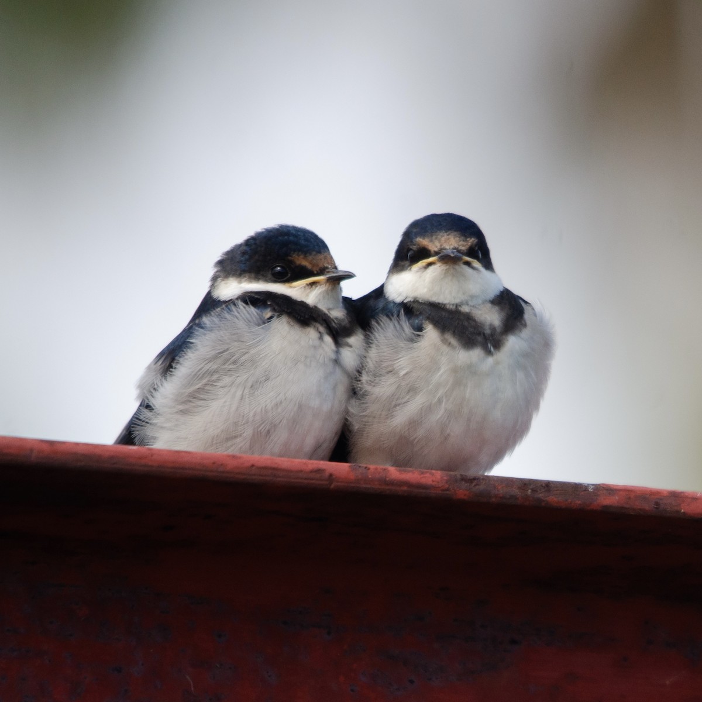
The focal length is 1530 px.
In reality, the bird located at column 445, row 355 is 1.6 inches wide.
